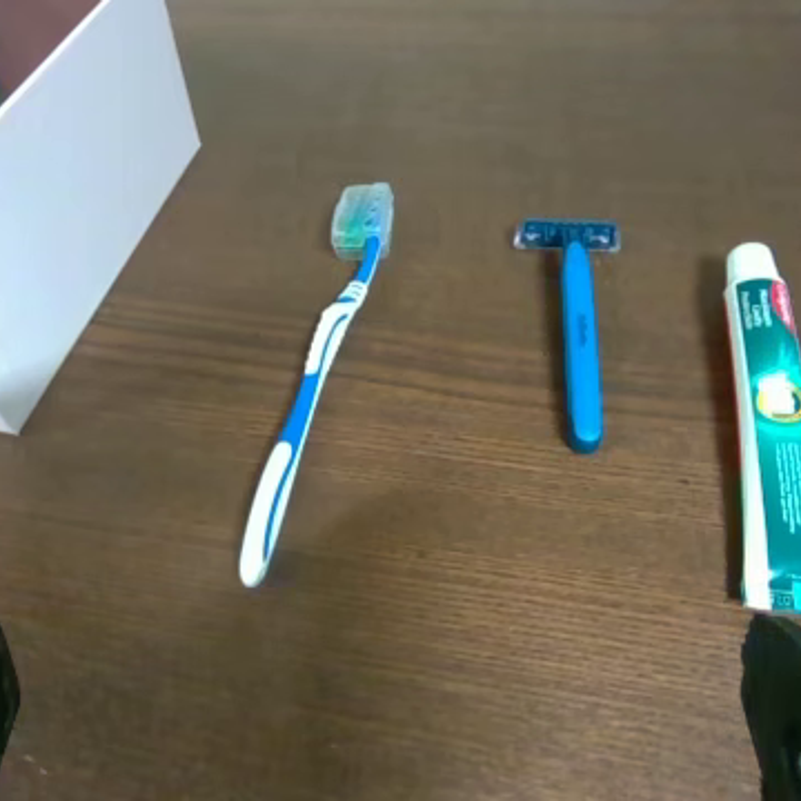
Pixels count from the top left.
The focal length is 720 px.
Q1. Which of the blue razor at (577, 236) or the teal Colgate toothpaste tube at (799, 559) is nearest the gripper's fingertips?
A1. the teal Colgate toothpaste tube

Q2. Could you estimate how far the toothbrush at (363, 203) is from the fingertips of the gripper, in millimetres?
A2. 260 millimeters

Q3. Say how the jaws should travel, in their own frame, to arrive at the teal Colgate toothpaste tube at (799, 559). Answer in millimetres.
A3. 127 millimeters to the right, then 58 millimeters down, then 99 millimeters forward

